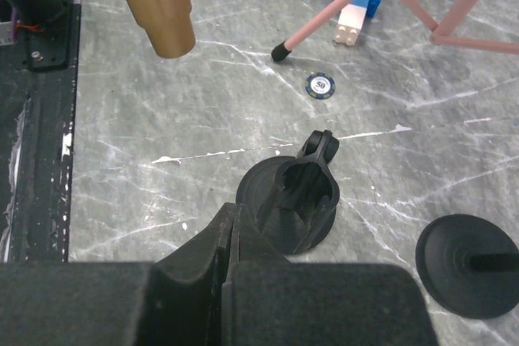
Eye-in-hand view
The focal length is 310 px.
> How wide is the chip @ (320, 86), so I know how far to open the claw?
0.041 m.
